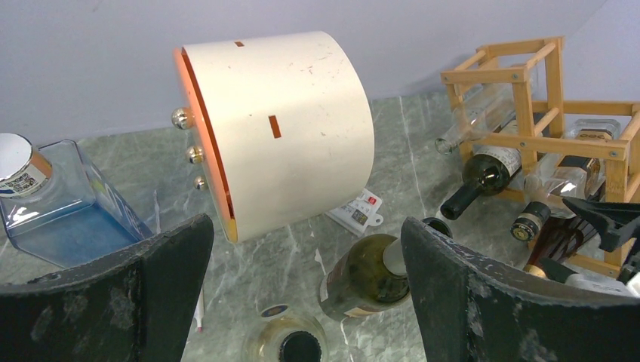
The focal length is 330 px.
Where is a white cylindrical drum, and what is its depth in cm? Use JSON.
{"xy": [276, 115], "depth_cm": 31.2}
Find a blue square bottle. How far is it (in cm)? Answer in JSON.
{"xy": [69, 219], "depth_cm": 21.8}
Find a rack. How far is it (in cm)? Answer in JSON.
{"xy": [619, 151], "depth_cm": 39.4}
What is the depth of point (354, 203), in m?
0.555
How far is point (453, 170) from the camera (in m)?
0.630
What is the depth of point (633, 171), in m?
0.488
